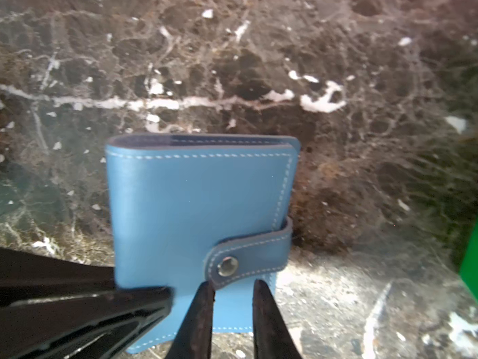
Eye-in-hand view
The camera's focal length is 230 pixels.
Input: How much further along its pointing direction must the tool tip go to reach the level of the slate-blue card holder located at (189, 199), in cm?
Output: Estimated 1.0 cm.
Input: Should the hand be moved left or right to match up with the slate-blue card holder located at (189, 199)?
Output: My answer: left.
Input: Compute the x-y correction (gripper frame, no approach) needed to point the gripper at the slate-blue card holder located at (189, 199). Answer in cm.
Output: It's 1.5 cm left and 3.7 cm up in the gripper's frame.
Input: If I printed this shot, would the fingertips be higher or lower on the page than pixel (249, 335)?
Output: The fingertips are higher in the shot.
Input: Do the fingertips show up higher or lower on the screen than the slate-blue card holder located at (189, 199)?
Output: In the image, the fingertips appear lower than the slate-blue card holder located at (189, 199).
